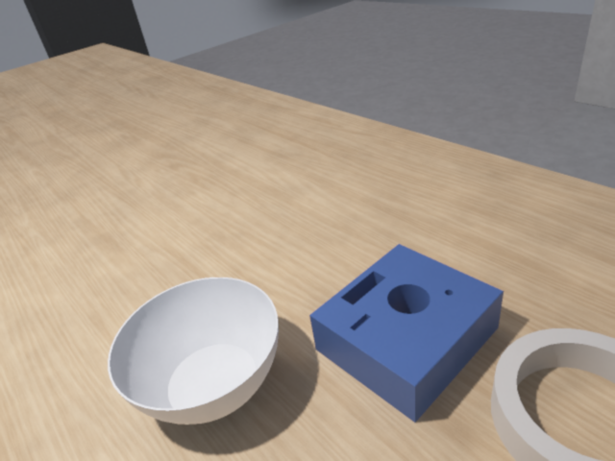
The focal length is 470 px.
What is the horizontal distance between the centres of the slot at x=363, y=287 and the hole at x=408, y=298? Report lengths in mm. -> 33 millimetres.
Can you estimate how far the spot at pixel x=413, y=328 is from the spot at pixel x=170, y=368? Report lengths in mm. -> 177 millimetres.
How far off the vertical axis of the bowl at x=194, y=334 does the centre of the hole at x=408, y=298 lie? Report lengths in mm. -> 146 millimetres.
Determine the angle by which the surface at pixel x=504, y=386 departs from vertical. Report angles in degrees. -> 90°.
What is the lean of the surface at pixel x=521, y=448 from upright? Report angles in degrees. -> 0°.
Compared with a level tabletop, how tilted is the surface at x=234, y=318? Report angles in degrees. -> 59°.
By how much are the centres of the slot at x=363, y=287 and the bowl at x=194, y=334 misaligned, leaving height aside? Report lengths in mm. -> 122 millimetres.
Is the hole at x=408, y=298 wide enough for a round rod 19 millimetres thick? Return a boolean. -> True
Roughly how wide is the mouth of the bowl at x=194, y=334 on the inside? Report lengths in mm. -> 109 millimetres.
